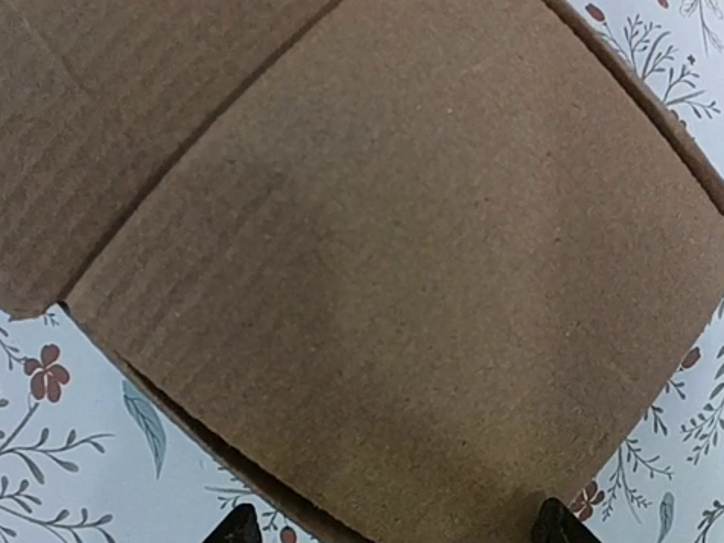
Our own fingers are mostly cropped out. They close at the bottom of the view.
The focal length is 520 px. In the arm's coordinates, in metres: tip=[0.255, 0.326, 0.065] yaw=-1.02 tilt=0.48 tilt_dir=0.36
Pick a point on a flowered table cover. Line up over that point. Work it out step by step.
Flowered table cover: pixel (69, 499)
Where the gripper would land: (396, 528)
Error right in the picture ≈ -0.105 m
Error up in the picture ≈ -0.024 m (as if seen from straight overhead; perspective puts the point's pixel above the landing spot)
Picture right, in the arm's axes = (cos(yaw), sin(yaw)) = (cos(-1.02), sin(-1.02)) = (0.523, -0.852)
Picture up, in the arm's axes = (-sin(yaw), cos(yaw)) = (0.852, 0.523)
Move = error right × picture right + error up × picture up = -0.105 × (0.523, -0.852) + (-0.024) × (0.852, 0.523) = (-0.075, 0.077) m
New position = tip + move = (0.255, 0.326) + (-0.075, 0.077) = (0.180, 0.403) m
Length of the move = √((-0.075)² + 0.077²) = 0.107 m
Lined up before moving (within 0.02 m)? 0.107 ≥ 0.02, so no
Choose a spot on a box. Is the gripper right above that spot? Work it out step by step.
Box: pixel (321, 165)
Where the gripper would land: (396, 528)
Error right in the picture ≈ -0.013 m
Error up in the picture ≈ 0.068 m
Picture right, in the arm's axes = (cos(yaw), sin(yaw)) = (cos(-1.02), sin(-1.02)) = (0.523, -0.852)
Picture up, in the arm's axes = (-sin(yaw), cos(yaw)) = (0.852, 0.523)
Move = error right × picture right + error up × picture up = -0.013 × (0.523, -0.852) + 0.068 × (0.852, 0.523) = (0.051, 0.047) m
New position = tip + move = (0.255, 0.326) + (0.051, 0.047) = (0.306, 0.373) m
Length of the move = √(0.051² + 0.047²) = 0.069 m
Lined up (within 0.02 m)? 0.069 ≥ 0.02, so no
